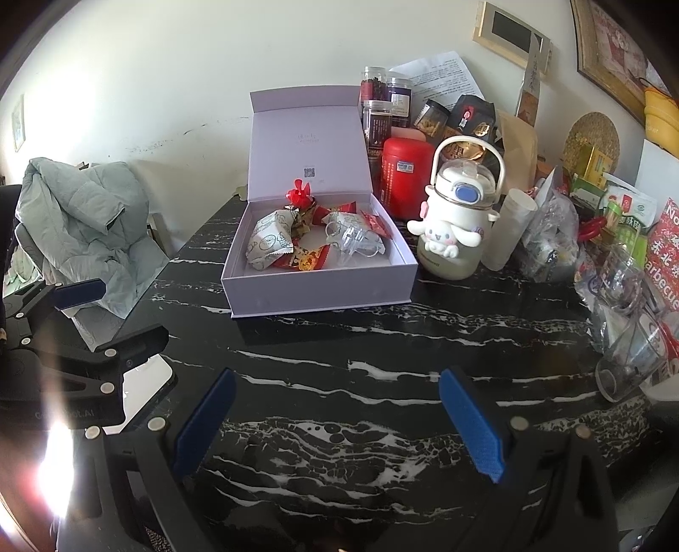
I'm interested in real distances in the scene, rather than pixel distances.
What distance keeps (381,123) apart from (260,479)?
0.567 metres

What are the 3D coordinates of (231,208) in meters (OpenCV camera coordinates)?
(-0.243, -0.198, 0.548)

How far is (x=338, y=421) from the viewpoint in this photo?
0.214 m

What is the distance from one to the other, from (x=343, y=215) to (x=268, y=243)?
4.76 inches

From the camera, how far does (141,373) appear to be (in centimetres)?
22.6

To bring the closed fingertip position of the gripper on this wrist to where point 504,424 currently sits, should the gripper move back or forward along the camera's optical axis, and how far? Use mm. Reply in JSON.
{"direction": "back", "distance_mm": 65}

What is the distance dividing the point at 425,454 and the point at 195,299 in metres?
0.335

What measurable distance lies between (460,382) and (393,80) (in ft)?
1.927

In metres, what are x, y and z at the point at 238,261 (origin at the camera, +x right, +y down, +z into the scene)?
(-0.134, -0.044, 0.336)

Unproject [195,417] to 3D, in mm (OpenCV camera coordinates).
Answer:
(-47, 41, 70)

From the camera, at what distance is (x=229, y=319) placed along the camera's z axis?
0.988 feet

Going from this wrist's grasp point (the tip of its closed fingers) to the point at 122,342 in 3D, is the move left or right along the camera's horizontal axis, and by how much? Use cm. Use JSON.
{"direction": "left", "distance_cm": 11.6}

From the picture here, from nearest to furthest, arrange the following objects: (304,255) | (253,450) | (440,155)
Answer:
(253,450) < (440,155) < (304,255)

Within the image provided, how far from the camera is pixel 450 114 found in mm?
433

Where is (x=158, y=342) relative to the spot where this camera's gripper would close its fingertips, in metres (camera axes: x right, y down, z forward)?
(-0.109, -0.007, 0.000)

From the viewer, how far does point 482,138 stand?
0.321m

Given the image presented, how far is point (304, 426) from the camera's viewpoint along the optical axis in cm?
21.0

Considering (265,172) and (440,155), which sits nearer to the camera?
(440,155)

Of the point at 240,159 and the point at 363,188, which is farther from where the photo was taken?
the point at 240,159

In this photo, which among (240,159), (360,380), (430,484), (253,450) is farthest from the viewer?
(240,159)

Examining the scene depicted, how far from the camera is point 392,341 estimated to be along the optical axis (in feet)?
0.918

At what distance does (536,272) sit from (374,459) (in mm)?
377

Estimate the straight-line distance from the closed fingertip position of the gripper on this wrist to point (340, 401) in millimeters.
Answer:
118

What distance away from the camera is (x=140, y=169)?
663mm

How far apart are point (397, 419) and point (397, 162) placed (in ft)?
1.339

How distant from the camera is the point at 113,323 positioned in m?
0.580

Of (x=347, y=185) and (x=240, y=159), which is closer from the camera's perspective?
(x=347, y=185)
